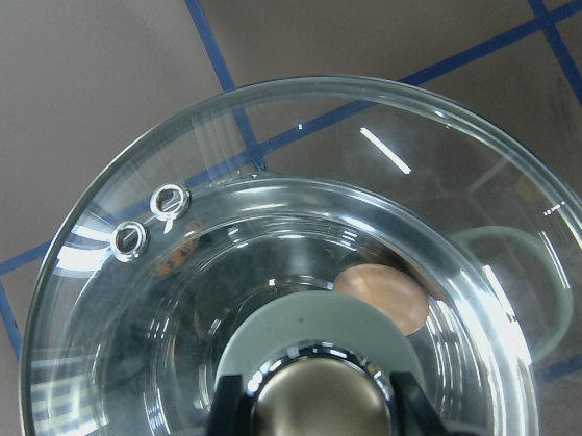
camera depth of pixel column 213, row 405: 0.134 m
pixel column 4, row 171 distance from lens: 0.405 m
depth of pixel column 289, row 82: 0.212 m
pixel column 418, row 252 camera range: 0.241 m
closer: pixel column 50, row 400 or pixel column 332, row 54: Pixel column 50, row 400
estimated depth of pixel column 504, row 67: 0.368 m
real distance pixel column 289, row 82 to pixel column 332, row 54: 0.188 m
